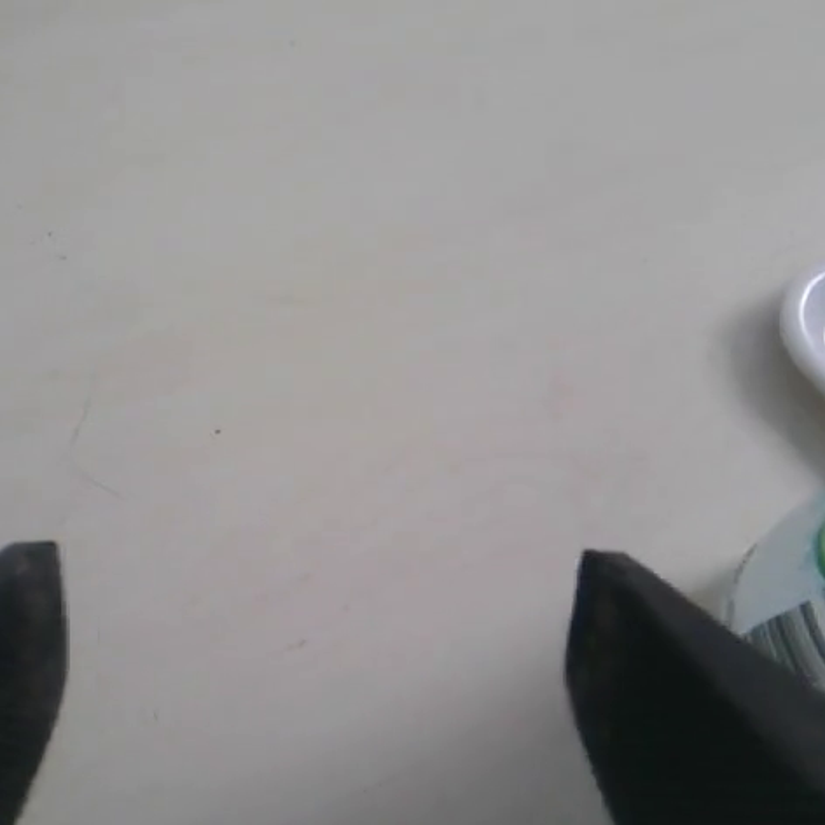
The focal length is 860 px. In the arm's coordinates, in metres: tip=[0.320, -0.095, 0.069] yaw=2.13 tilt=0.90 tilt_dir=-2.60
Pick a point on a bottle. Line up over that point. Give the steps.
Bottle: pixel (820, 603)
Going straight down, the gripper lands at: (315, 733)
Error right in the image ≈ 0.100 m
Error up in the image ≈ 0.018 m
Image right, in the arm's axes = (cos(yaw), sin(yaw)) = (cos(2.13), sin(2.13)) = (-0.531, 0.848)
Image up, in the arm's axes = (-sin(yaw), cos(yaw)) = (-0.848, -0.531)
Move = error right * image right + error up * image up = 0.100 * (-0.531, 0.848) + 0.018 * (-0.848, -0.531) = (-0.068, 0.075) m
New position = tip + move = (0.320, -0.095) + (-0.068, 0.075) = (0.252, -0.020) m
Length of the move = sqrt((-0.068)^2 + 0.075^2) = 0.101 m
Already lined up (within 0.02 m)? 0.101 >= 0.02, so no
